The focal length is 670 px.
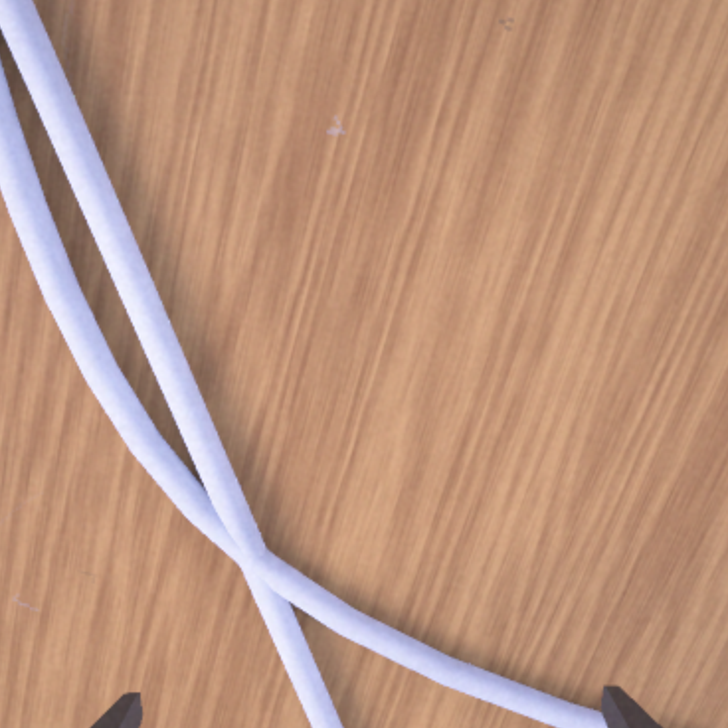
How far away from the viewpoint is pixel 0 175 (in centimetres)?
12.5

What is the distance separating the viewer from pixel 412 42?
12.7 centimetres

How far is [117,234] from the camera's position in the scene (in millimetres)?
128

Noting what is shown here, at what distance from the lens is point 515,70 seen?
0.419ft

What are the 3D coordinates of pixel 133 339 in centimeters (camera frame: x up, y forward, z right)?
(0.5, 13.9, -4.7)

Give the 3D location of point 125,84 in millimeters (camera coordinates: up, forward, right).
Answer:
(50, 128, -43)

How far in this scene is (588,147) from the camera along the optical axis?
13.1 centimetres

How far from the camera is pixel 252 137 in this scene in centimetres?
13.0

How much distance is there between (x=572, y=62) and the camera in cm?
12.8

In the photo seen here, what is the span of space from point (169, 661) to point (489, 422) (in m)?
0.10

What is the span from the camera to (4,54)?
127mm

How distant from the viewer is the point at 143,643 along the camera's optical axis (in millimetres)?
156

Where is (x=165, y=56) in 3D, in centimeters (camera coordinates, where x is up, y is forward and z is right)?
(5.5, 12.7, -3.6)
